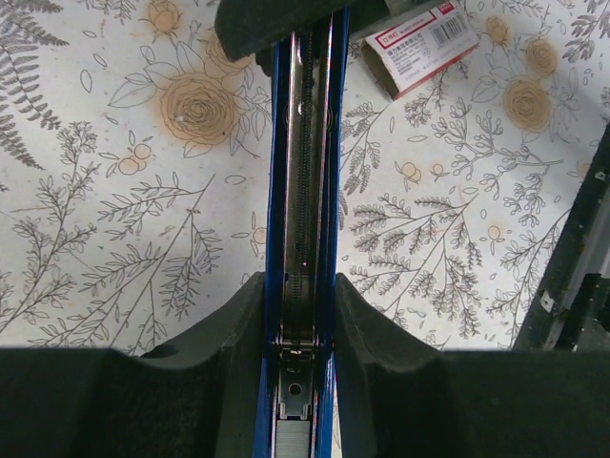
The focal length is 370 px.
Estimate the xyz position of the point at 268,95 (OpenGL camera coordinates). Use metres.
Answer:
(-0.022, 0.079, -0.212)

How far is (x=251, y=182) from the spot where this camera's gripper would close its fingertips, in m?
0.077

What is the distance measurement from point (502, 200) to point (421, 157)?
0.208 ft

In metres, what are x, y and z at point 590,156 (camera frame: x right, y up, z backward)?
(0.204, 0.056, -0.264)

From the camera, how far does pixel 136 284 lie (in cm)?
18.4

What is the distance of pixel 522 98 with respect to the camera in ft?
0.841

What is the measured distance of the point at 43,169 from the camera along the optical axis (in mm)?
180

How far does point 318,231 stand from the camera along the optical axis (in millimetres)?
124

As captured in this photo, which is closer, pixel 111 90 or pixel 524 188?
pixel 111 90

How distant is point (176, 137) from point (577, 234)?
0.269 metres

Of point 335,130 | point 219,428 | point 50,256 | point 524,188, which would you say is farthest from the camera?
point 524,188

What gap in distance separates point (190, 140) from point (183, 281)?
75 mm

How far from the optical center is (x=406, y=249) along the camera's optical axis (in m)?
0.221

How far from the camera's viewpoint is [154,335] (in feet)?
0.599

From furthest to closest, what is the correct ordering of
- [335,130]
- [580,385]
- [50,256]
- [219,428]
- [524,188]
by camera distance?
[524,188] > [50,256] > [335,130] > [219,428] > [580,385]

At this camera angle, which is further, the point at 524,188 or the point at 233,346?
the point at 524,188

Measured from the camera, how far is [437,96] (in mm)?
240

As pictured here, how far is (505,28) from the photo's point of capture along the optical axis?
0.855 feet

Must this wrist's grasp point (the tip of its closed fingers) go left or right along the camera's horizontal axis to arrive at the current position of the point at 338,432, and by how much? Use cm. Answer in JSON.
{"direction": "right", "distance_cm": 2.1}

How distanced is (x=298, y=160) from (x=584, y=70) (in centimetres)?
27.7

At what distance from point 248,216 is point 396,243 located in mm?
88

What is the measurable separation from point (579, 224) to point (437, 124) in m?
0.125

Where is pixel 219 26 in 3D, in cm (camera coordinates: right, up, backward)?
(-2.7, 6.3, -11.2)

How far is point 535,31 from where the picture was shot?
267 mm

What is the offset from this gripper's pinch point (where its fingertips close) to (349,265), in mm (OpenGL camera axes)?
(28, 1, -62)

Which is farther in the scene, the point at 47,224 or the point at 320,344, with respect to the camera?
the point at 47,224

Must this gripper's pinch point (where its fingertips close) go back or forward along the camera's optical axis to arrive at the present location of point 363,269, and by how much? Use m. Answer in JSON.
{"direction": "forward", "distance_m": 0.064}
